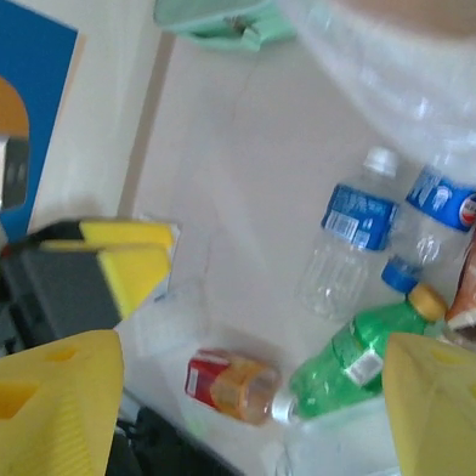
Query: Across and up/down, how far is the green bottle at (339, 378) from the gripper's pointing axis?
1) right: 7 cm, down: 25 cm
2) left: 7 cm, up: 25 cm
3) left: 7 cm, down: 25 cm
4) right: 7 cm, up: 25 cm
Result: 1
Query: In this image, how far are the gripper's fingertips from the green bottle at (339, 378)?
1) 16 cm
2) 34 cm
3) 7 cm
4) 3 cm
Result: 2
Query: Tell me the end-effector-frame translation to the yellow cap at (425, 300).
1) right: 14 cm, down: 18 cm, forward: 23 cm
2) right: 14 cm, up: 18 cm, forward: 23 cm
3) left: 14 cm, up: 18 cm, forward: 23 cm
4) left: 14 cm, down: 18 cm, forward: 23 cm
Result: 1
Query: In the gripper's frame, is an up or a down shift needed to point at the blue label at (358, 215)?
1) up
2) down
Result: 2
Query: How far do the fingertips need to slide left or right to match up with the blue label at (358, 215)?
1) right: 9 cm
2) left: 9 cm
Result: 1
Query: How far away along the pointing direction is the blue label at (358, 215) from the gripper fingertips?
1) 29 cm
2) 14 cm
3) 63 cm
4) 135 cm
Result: 1
